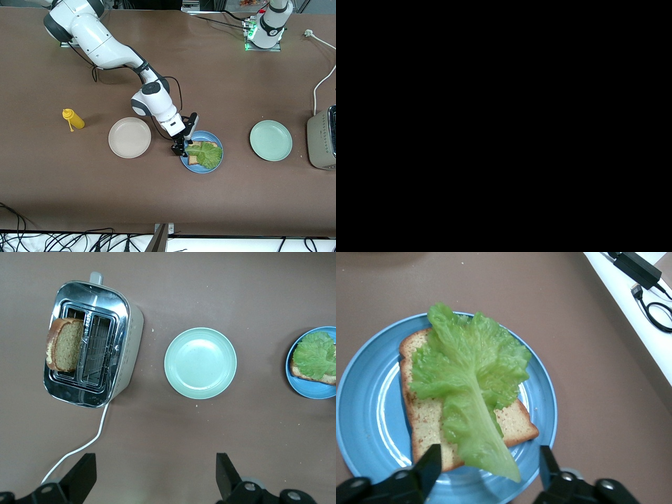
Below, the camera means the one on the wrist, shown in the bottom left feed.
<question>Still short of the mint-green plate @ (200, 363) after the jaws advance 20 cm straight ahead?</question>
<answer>yes</answer>
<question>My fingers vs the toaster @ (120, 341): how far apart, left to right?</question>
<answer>8.7 cm to the left</answer>
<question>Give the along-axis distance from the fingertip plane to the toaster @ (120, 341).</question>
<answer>approximately 25.0 cm</answer>
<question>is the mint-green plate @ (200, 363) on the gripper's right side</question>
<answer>yes</answer>
